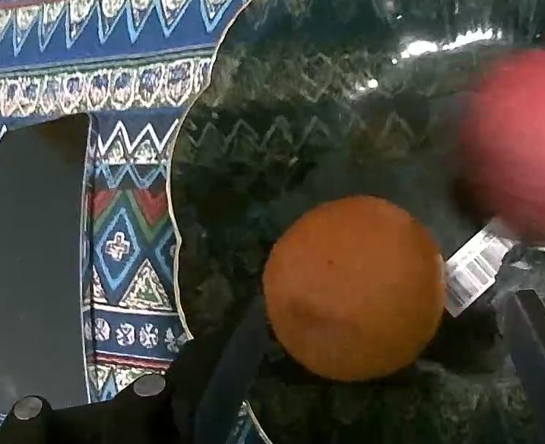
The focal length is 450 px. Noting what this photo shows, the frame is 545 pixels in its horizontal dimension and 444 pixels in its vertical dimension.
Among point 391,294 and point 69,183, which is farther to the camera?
point 69,183

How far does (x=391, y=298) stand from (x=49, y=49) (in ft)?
0.813

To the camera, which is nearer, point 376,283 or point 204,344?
point 204,344

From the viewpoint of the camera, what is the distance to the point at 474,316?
0.542ft

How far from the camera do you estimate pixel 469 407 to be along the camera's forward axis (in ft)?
0.520

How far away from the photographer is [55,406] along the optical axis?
7.71 inches

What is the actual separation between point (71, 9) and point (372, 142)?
0.211m

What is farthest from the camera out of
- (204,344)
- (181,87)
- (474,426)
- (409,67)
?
(181,87)

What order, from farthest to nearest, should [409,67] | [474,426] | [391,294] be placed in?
[409,67], [474,426], [391,294]

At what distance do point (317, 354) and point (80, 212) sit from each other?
0.143m

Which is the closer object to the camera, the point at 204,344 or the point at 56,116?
the point at 204,344

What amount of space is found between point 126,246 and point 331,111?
0.389ft

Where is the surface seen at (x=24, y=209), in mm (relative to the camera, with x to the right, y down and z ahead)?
(-140, -3, 223)

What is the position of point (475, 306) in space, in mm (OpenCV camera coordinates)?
(80, 36, 165)

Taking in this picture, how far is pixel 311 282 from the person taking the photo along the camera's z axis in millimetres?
134

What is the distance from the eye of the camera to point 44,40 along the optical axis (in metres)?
0.245

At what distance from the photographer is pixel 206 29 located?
22.7 centimetres

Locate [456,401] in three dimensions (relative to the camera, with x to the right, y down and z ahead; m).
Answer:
(0.070, 0.075, 0.160)

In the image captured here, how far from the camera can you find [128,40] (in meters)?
0.236

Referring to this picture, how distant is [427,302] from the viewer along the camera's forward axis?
132mm

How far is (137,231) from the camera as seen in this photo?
8.51 inches

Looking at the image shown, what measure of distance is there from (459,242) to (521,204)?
0.141ft

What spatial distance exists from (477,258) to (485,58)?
0.293 feet
